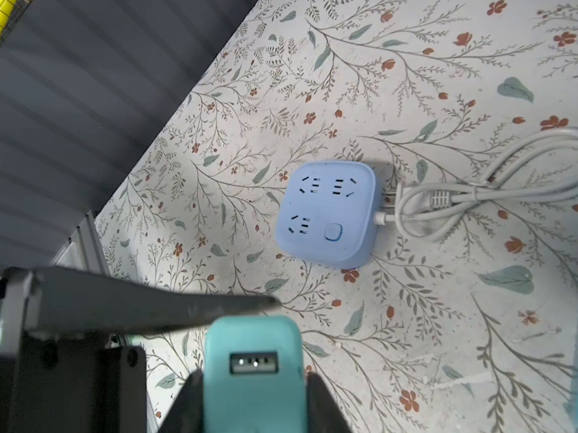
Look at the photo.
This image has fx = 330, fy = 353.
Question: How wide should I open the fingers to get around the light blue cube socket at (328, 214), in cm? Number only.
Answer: 9.9

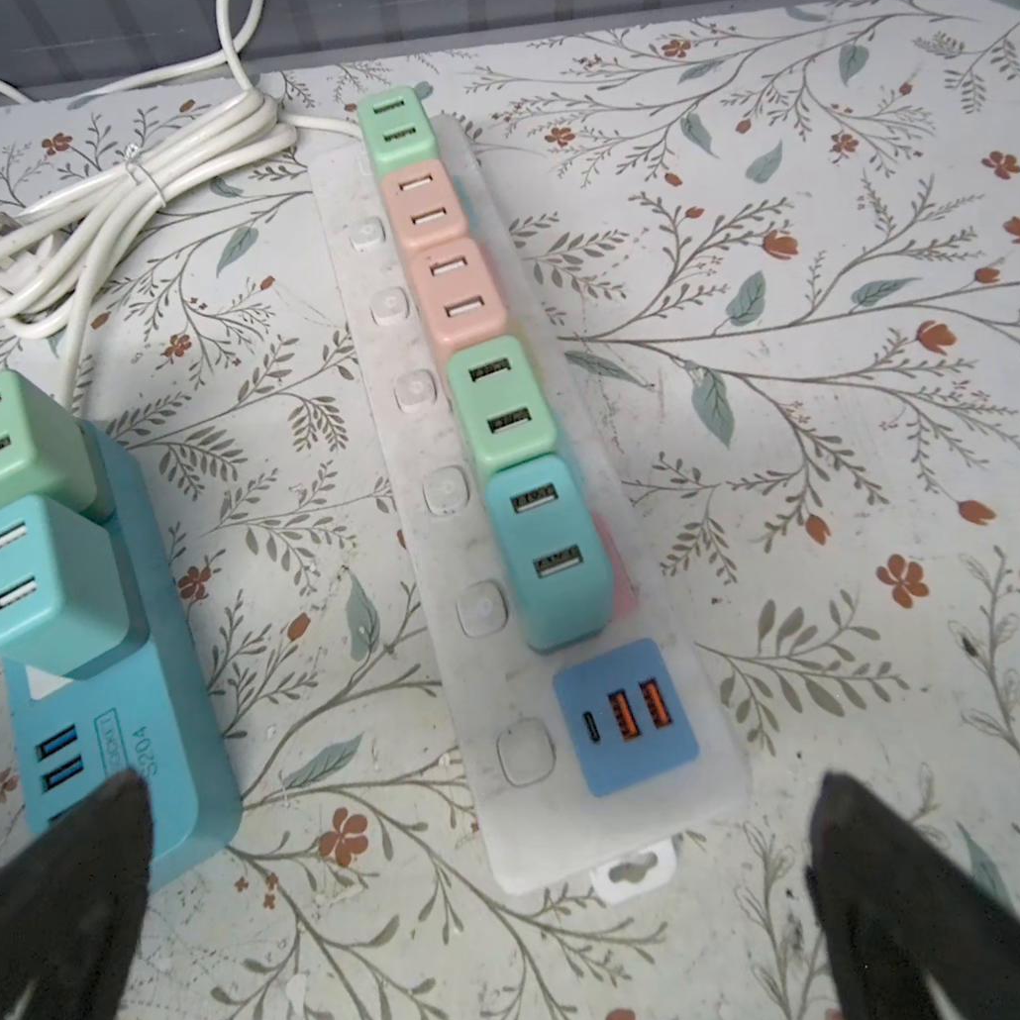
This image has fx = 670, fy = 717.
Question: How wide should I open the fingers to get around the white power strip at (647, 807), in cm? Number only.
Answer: 7.8

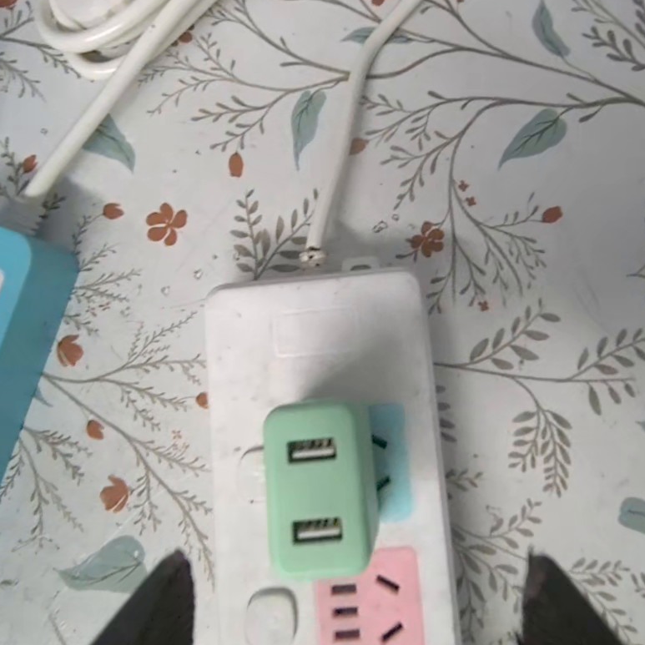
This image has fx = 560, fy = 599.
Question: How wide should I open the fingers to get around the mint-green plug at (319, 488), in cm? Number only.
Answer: 2.8

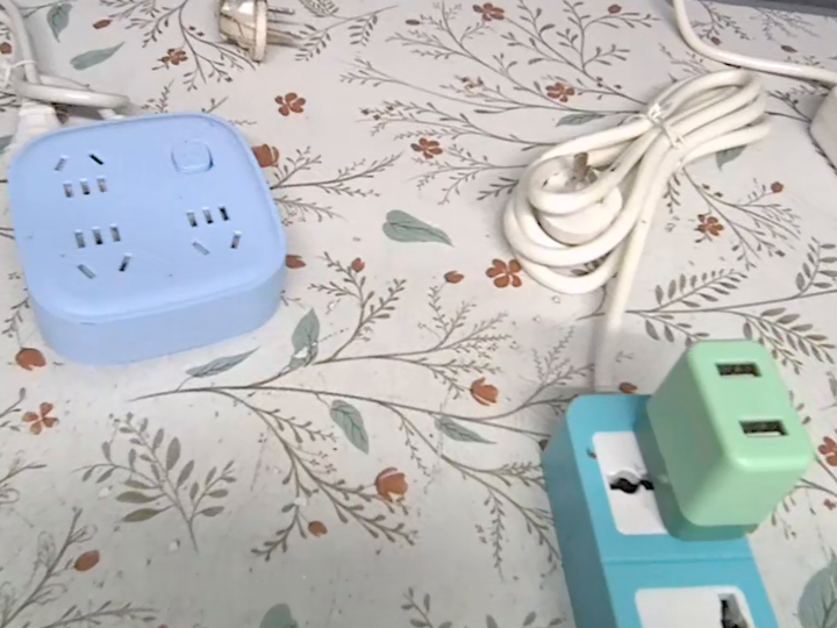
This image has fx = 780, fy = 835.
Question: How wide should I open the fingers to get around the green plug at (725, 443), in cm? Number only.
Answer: 4.4

